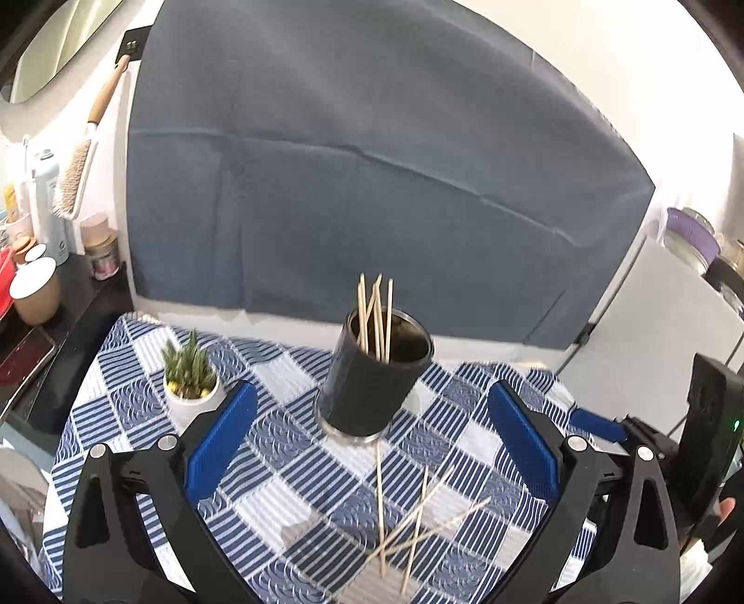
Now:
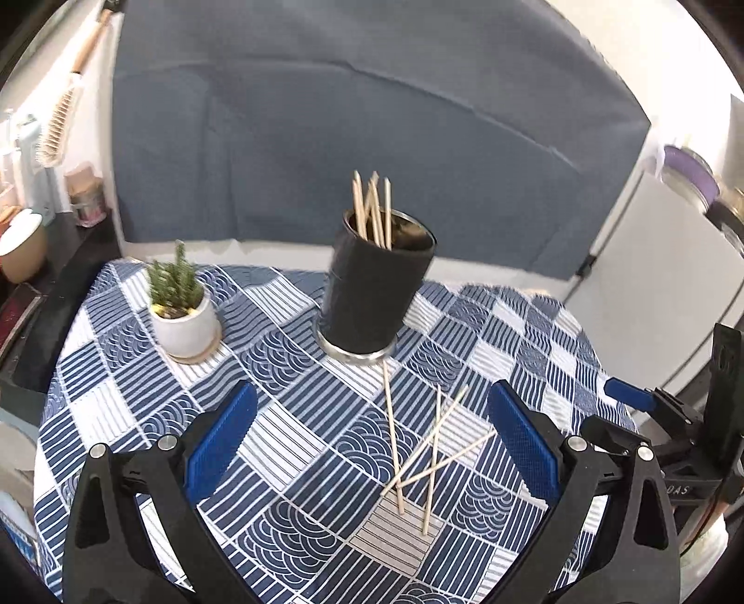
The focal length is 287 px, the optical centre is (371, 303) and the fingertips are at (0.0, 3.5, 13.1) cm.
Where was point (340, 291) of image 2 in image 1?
[340, 385]
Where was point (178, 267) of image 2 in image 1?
[192, 355]
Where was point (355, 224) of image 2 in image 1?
[358, 326]
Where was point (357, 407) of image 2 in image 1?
[349, 485]
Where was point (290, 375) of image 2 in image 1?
[292, 453]
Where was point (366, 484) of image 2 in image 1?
[353, 551]
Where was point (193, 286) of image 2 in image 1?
[206, 373]
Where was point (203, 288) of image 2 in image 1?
[215, 372]
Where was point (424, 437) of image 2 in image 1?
[409, 513]
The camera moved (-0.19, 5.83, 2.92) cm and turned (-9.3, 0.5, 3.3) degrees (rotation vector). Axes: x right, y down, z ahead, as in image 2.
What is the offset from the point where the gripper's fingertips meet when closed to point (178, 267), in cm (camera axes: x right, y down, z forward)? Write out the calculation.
Same point in image 1: (192, 355)
Lens distortion: too large to triangulate
Depth by eye ≈ 23.6 cm
Right of the camera ≈ -19.1 cm
Down from the camera ≈ -3.5 cm
From the fingertips = (right, down, depth) - fingertips = (-19.1, -3.5, 23.6) - (0.0, 3.5, 13.1) = (-19.1, -7.0, 10.5) cm
Between the fingers? no
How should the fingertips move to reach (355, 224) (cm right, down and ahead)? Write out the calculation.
Same point in image 1: (358, 326)
Lens distortion: small
With the camera's turn undone = (358, 326) rotated by (9.3, -0.5, -3.3) degrees = (355, 280)
Disparity in y = 280 - 224 = 56 px
Pixels from centre = 280 - 303 = -23 px
Depth = (focal length × move down - pixels from centre × move ahead) / disparity = (287 × 5.83 - (-23) × 2.92) / 56 = (1673.21 - (-67.16)) / 56 = 1740.37 / 56 = 31.1 cm
Right of the camera ≈ -1.8 cm
Down from the camera ≈ -8.8 cm
From the fingertips = (right, down, depth) - fingertips = (-1.8, -8.8, 31.1) - (0.0, 3.5, 13.1) = (-1.8, -12.3, 18.0) cm
Between the fingers? no
